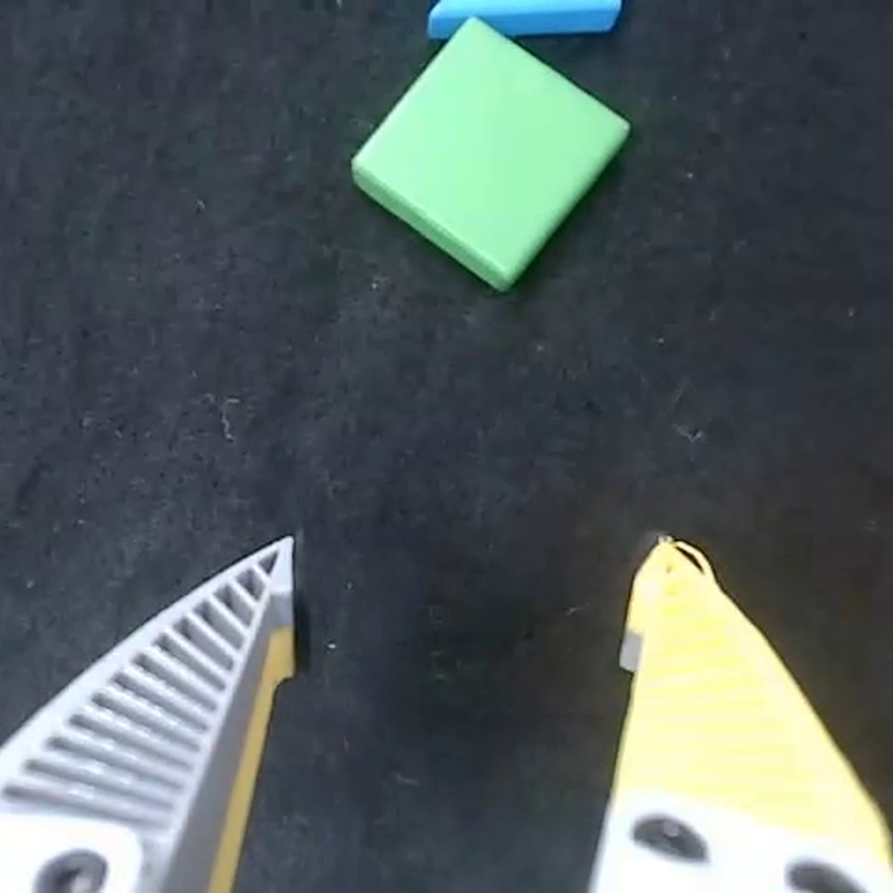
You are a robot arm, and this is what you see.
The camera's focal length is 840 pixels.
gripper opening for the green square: 4 centimeters
